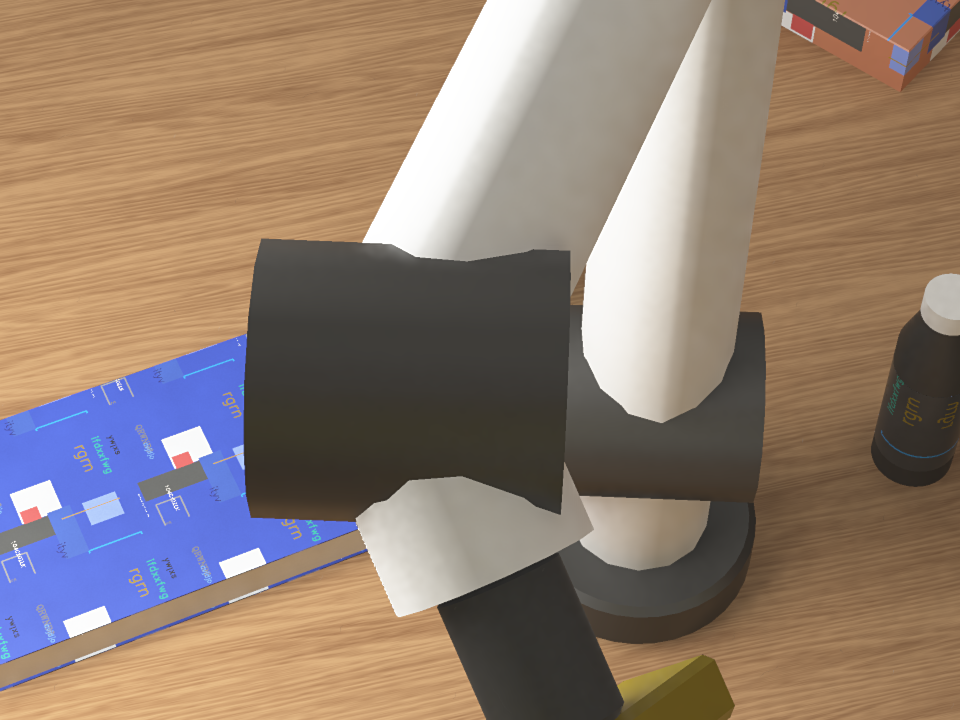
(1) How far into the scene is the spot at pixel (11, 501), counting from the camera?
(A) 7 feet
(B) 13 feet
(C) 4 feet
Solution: C
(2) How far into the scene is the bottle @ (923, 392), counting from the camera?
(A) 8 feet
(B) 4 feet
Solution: B
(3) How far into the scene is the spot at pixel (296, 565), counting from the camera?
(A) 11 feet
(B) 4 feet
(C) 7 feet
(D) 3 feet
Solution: B
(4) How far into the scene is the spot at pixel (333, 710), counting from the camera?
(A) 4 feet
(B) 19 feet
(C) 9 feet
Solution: A
